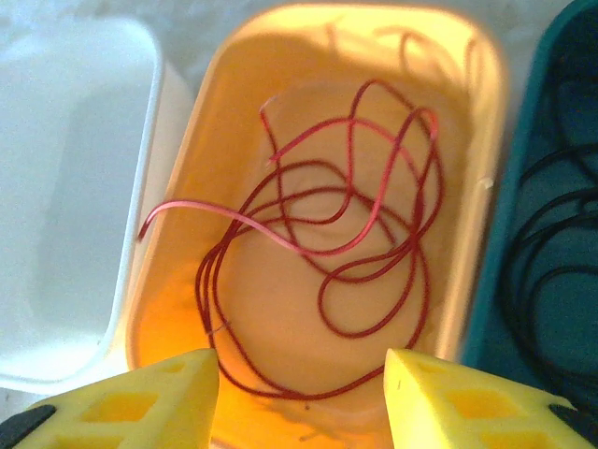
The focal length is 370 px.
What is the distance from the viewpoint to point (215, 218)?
245 mm

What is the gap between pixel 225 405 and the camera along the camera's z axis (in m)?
0.21

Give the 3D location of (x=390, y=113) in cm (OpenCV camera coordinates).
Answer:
(6.1, -7.7, 24.7)

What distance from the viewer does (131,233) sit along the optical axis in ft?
0.69

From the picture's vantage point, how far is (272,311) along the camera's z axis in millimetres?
243

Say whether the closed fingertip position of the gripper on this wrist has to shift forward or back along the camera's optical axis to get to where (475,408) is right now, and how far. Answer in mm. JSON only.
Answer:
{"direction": "back", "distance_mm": 21}

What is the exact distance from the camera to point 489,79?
0.18 meters

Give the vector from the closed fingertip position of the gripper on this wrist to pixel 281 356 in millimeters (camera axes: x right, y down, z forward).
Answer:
(-12, 47, 142)

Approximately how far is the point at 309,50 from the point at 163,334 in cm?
19.7

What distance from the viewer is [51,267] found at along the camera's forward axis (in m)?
0.30

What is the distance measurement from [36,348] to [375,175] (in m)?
0.27

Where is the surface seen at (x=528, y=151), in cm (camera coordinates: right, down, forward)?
(13.6, -4.6, 21.6)

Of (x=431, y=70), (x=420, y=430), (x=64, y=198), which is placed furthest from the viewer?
(x=64, y=198)

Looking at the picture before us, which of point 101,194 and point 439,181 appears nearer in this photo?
point 439,181

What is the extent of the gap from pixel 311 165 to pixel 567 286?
16.8 centimetres

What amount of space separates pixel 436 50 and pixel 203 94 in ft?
0.45

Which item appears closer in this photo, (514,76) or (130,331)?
(130,331)

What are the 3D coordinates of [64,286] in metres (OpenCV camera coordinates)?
(-0.190, 0.047, 0.295)

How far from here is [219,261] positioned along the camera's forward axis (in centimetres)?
24.8

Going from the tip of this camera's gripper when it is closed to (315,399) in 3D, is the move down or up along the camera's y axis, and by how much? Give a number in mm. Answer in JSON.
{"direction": "down", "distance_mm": 68}

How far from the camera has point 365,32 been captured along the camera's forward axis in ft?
0.69

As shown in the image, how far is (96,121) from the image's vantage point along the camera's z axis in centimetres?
32.1

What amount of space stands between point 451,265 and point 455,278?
0.086 feet

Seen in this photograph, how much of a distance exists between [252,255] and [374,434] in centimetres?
13.1

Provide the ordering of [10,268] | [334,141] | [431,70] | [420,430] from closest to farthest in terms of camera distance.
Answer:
[420,430] → [431,70] → [334,141] → [10,268]

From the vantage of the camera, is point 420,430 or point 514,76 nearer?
point 420,430

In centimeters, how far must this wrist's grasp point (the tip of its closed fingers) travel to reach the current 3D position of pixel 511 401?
4.7
